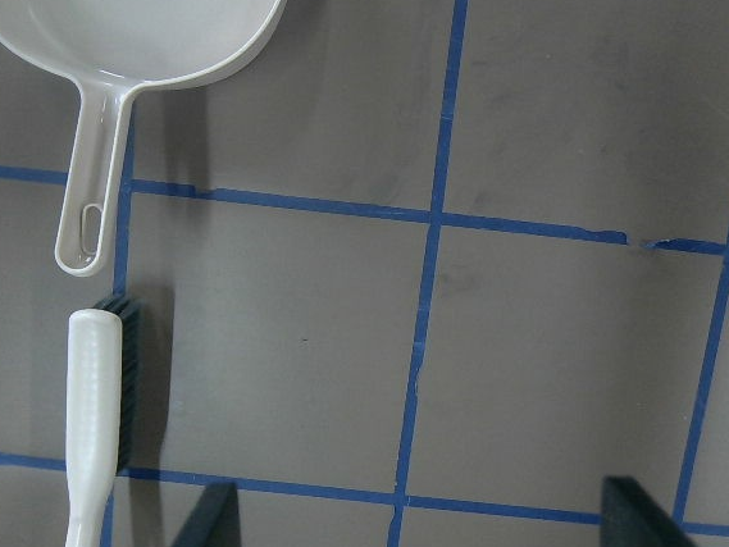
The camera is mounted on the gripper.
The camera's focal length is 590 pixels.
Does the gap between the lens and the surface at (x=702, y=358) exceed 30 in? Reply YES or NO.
NO
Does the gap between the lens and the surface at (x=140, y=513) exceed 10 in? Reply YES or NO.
YES
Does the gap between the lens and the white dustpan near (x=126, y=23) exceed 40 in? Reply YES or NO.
NO
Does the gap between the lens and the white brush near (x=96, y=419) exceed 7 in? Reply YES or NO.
YES
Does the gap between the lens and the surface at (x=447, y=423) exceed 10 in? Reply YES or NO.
YES
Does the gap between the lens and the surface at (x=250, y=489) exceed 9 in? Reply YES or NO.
YES
